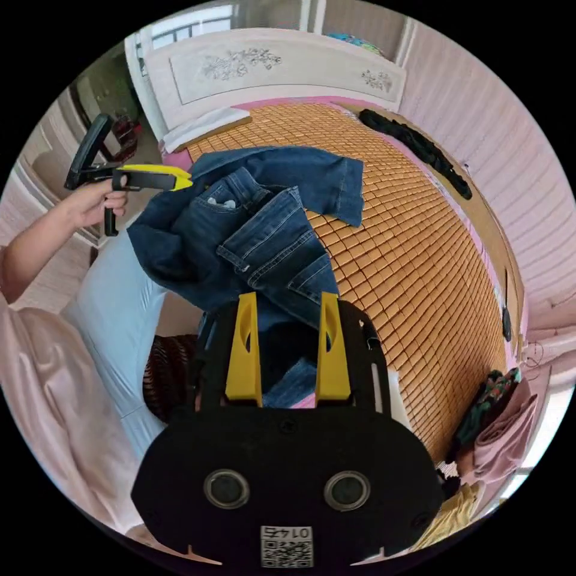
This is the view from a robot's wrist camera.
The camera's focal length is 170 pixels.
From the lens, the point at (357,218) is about 35.1 centimetres away.
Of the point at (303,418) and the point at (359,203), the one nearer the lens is the point at (303,418).
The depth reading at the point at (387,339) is 28.8 centimetres.
